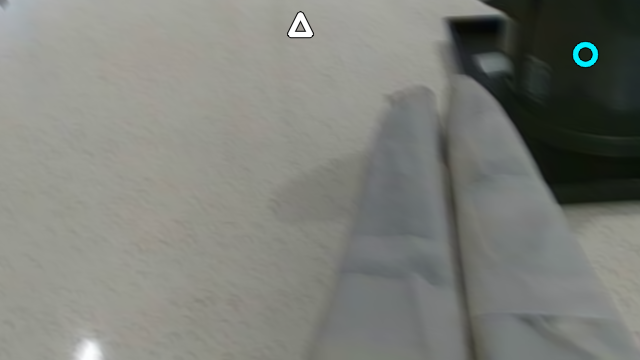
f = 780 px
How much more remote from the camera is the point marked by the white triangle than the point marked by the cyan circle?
23.1 cm
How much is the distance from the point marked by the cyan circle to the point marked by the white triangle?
29.9 cm
